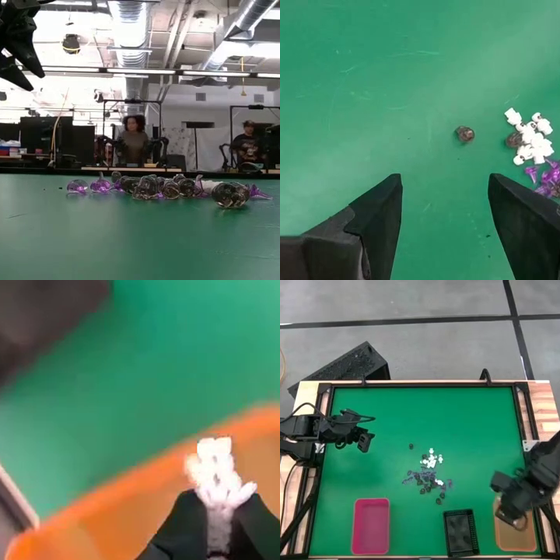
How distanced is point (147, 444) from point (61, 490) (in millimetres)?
72

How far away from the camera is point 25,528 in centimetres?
30.4

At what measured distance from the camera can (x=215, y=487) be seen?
0.099 meters

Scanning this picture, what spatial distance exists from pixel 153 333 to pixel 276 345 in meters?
0.073

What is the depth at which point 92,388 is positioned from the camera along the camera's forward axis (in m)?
0.266

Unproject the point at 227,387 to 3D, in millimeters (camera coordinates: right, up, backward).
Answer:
(53, 19, -242)

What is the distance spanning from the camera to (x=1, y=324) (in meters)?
0.271

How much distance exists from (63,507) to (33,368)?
98mm

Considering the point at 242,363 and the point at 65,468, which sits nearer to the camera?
the point at 242,363

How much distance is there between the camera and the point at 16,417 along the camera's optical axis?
0.285 m

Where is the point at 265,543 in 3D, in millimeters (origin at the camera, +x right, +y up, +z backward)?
(24, -23, -73)

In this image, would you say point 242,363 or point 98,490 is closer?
point 242,363

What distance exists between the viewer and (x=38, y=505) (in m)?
0.296

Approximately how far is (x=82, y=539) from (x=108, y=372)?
12.2 centimetres

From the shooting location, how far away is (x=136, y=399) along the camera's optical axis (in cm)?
26.0

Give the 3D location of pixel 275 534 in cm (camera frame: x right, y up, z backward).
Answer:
(2.6, -2.2, -7.5)

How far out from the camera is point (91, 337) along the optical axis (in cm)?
25.8

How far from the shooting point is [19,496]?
0.299 metres

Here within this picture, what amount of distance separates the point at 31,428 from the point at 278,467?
0.165 metres

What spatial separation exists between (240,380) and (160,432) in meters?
0.060
